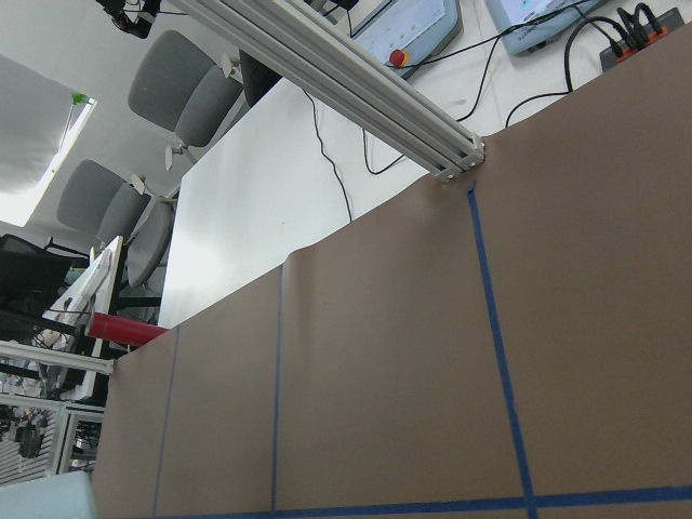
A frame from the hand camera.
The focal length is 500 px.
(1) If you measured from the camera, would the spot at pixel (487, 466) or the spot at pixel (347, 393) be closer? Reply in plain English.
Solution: Of the spot at pixel (487, 466) and the spot at pixel (347, 393), the camera is closer to the spot at pixel (487, 466).
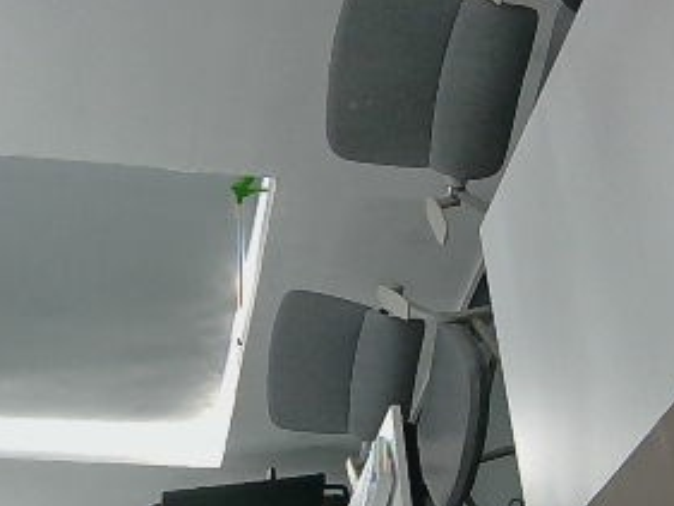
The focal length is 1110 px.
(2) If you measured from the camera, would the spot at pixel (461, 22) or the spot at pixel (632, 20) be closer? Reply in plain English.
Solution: Of the spot at pixel (461, 22) and the spot at pixel (632, 20), the camera is closer to the spot at pixel (632, 20).
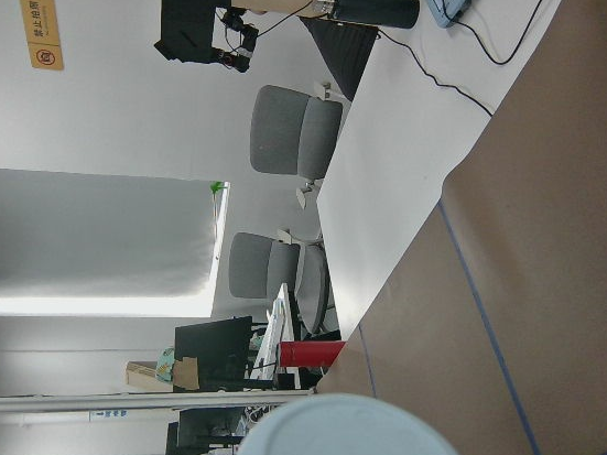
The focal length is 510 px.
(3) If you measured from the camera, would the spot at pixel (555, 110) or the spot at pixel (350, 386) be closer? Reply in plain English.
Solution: Of the spot at pixel (555, 110) and the spot at pixel (350, 386), the camera is closer to the spot at pixel (555, 110).
